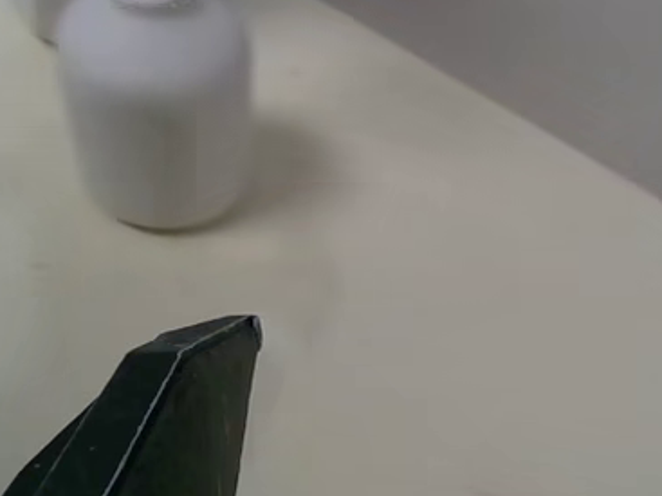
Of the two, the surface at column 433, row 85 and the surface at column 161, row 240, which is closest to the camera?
surface at column 161, row 240
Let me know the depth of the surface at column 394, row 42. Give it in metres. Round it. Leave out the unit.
0.44
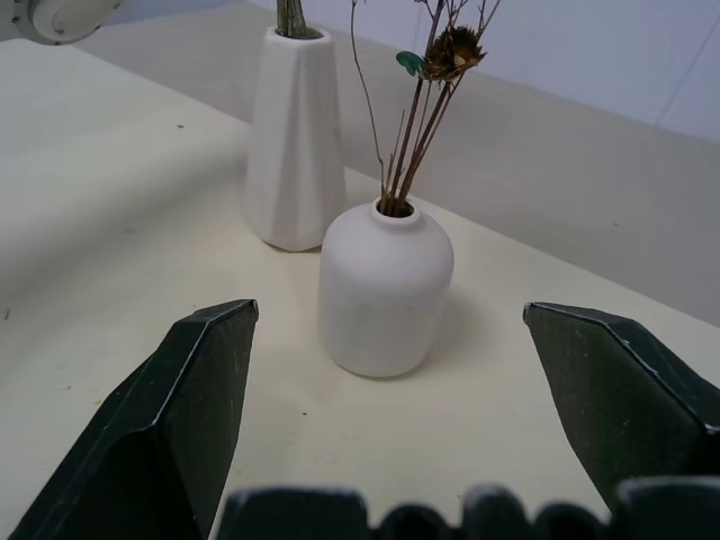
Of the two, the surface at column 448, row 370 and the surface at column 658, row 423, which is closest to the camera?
surface at column 658, row 423
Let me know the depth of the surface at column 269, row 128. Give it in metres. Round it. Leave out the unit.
0.29
